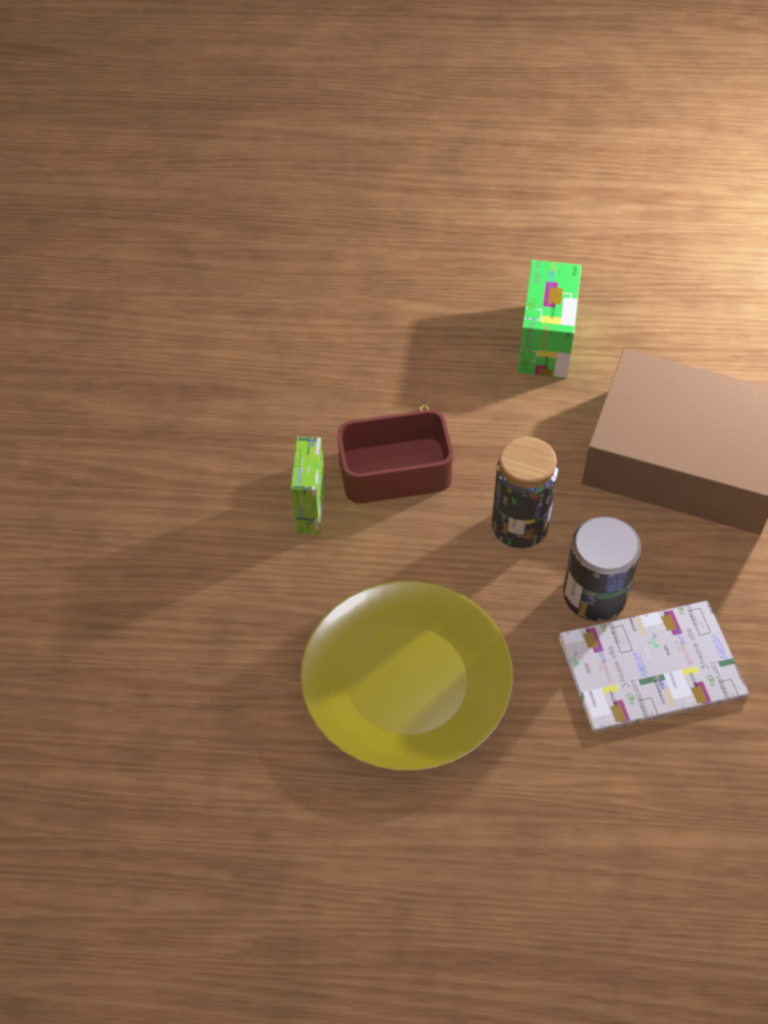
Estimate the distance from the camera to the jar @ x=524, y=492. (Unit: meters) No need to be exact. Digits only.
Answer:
1.4
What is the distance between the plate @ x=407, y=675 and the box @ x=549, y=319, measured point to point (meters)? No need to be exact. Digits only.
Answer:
0.5
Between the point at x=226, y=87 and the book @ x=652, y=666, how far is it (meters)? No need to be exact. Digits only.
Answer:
1.2
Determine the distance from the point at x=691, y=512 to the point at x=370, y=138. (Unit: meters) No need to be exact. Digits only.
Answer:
0.8
